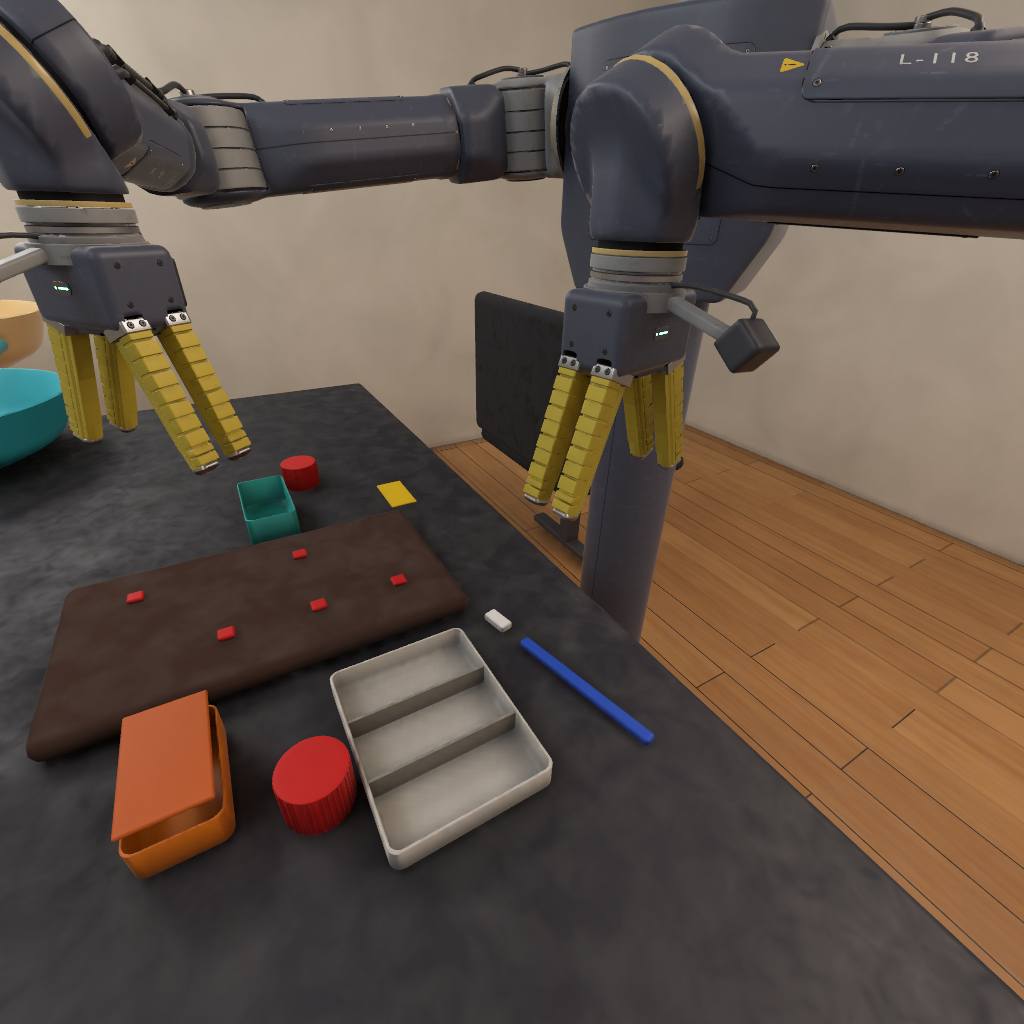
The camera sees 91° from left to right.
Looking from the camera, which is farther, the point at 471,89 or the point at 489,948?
the point at 471,89

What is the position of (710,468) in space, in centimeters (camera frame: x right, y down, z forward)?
(108.1, -23.7, 273.5)

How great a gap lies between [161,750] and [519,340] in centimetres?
128.7

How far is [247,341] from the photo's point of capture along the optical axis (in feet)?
7.164

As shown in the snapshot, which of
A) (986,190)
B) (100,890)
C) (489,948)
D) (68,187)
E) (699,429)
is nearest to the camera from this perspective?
(986,190)

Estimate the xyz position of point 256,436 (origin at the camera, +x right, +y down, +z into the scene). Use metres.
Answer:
(-0.576, -0.170, 1.131)

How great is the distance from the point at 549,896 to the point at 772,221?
48.8 centimetres

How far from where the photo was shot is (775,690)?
4.745 ft

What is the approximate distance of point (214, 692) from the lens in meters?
0.509

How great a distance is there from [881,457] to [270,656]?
2714 millimetres

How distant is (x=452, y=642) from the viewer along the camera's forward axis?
58.9 cm

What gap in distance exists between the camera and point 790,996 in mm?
332

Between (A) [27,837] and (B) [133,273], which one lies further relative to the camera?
(A) [27,837]

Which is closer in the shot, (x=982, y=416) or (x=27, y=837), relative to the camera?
(x=27, y=837)

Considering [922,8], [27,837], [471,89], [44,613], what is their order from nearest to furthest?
[27,837] < [44,613] < [471,89] < [922,8]

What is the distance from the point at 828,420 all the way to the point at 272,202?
106.58 inches

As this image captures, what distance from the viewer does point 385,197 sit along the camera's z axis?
86.69 inches

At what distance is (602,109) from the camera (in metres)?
0.282

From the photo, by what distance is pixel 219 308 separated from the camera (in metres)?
2.080

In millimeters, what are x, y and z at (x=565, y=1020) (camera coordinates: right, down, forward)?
(34, 324, 320)

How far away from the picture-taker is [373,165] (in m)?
0.658

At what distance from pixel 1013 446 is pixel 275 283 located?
3037 mm

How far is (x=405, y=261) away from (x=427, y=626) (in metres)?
2.218
